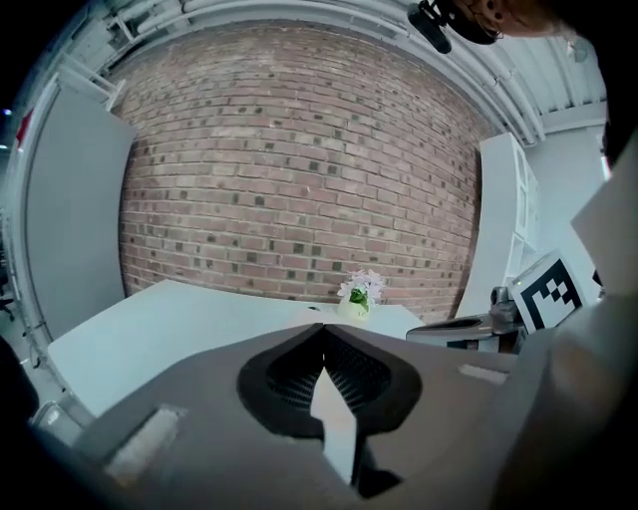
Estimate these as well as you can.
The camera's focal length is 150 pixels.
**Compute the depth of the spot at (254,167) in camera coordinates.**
Looks like 53.5 centimetres.

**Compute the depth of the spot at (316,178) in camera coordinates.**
Looks like 58.1 centimetres.

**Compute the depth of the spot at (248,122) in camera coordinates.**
Looks like 48.9 centimetres.

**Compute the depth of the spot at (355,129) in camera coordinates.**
Looks like 56.2 centimetres.

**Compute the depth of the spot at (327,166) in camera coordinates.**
Looks like 57.8 centimetres.

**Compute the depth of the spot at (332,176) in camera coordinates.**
Looks like 58.8 centimetres.

